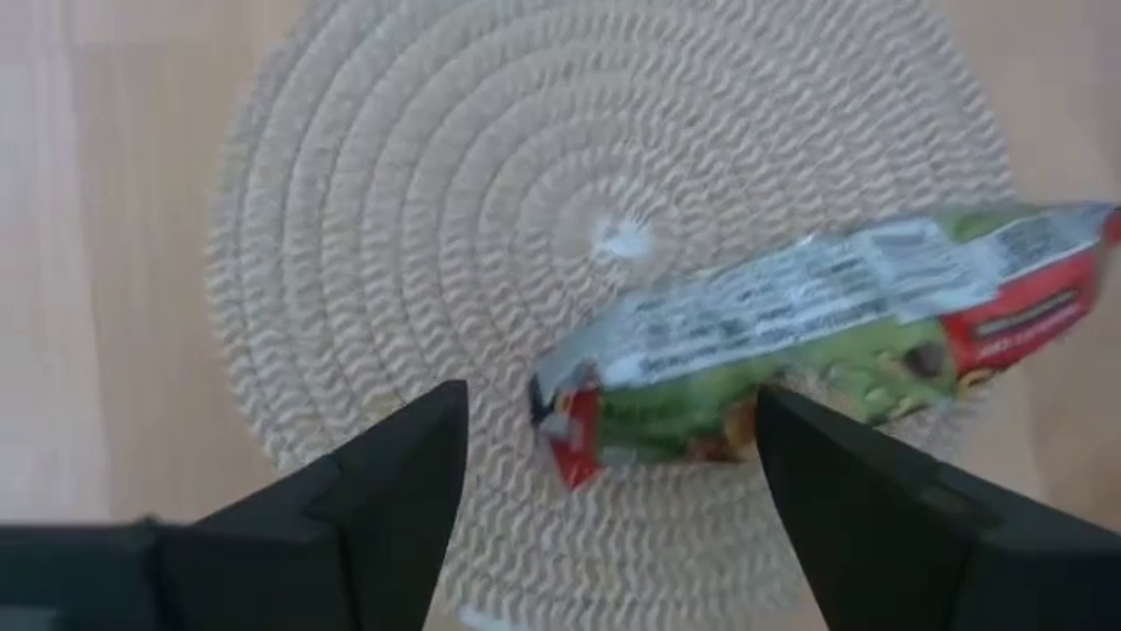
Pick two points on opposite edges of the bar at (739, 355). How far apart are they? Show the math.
Real size ≈ 12.7 cm
Edges: (531, 405), (1098, 270)
Size in pixels = √((1098 − 531)² + (405 − 270)²) = 583 px
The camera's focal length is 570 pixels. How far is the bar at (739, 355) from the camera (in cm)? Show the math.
Distance = focal length × real size / size in pixels = 570 × 12.7 / 583 = 12.4 cm
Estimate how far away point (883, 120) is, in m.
0.150
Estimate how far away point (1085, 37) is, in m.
0.154
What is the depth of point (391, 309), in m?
0.145
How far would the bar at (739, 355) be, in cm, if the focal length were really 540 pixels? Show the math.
Distance = focal length × real size / size in pixels = 540 × 12.7 / 583 = 11.8 cm
